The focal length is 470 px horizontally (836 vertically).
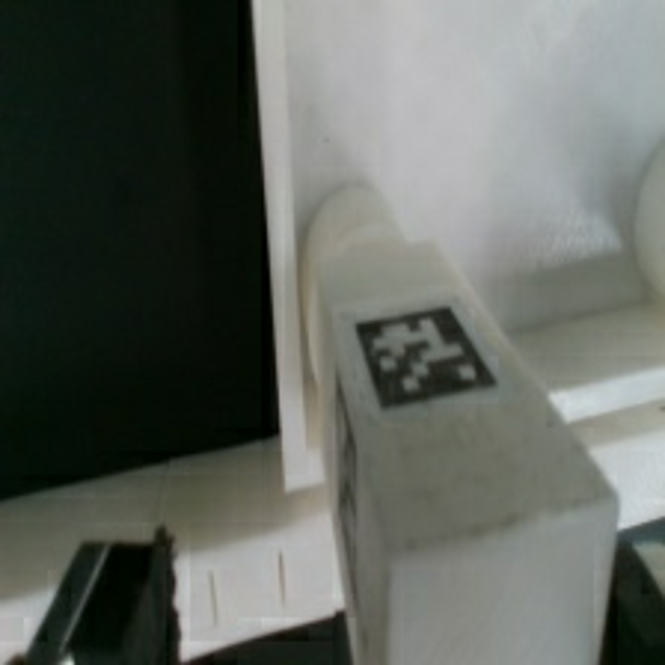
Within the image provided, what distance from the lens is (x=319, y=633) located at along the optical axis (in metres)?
0.181

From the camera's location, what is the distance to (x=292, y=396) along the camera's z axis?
0.414ft

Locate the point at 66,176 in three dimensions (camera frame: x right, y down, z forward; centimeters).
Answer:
(-7.4, -2.3, 13.0)

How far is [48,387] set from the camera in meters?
0.143

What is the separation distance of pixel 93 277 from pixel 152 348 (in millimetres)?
20

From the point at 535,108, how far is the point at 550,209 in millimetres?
21

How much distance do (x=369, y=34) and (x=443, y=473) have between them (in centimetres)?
8.9

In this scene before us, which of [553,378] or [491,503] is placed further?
[553,378]

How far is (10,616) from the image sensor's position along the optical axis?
0.124 metres

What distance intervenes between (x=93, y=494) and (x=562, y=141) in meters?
0.161

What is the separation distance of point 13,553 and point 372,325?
4.53 inches

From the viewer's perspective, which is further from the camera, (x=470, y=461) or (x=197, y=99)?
(x=197, y=99)

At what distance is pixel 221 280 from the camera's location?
0.471 feet

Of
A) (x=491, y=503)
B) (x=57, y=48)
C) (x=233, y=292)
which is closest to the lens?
(x=491, y=503)

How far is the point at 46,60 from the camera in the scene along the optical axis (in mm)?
122

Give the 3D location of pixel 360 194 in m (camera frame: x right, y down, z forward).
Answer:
(0.007, -0.022, 0.139)

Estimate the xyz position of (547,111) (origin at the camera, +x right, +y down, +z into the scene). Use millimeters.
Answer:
(66, -38, 147)

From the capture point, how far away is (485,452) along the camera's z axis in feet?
0.222

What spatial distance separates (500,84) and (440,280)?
64 mm

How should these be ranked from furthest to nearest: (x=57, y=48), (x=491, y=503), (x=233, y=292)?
(x=233, y=292), (x=57, y=48), (x=491, y=503)

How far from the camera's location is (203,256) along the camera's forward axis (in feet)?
0.462

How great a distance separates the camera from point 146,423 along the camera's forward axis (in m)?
0.150

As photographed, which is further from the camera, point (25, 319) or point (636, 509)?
point (636, 509)
